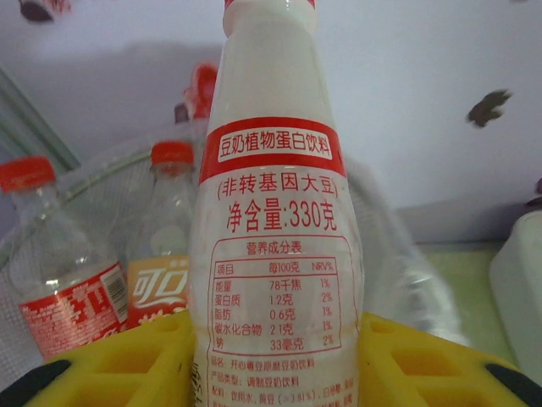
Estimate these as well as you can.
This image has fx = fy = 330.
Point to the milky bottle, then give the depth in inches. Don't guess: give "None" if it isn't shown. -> 275,255, 2.8 inches
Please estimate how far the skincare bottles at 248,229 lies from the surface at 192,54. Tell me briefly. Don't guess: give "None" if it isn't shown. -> None
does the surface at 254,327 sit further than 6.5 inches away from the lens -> Nope
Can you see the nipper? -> Nope
